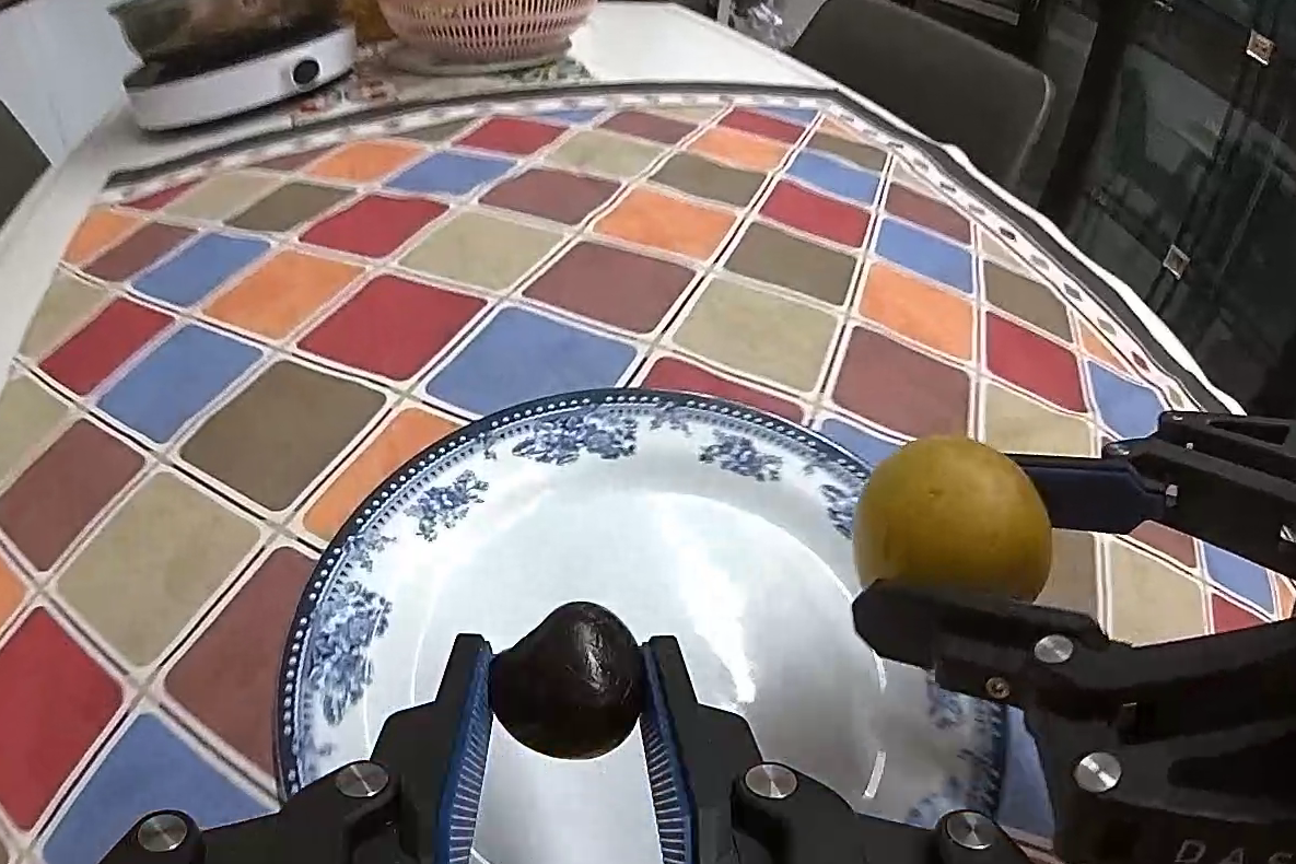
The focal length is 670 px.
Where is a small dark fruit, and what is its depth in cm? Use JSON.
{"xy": [565, 697], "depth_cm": 10.7}
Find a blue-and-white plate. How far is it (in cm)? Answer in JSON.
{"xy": [397, 530], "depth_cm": 21.1}
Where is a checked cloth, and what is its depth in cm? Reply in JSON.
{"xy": [376, 267], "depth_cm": 33.2}
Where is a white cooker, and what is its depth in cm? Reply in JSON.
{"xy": [243, 69], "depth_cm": 45.7}
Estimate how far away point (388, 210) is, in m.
0.37
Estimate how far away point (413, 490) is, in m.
0.22
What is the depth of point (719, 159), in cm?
43.2
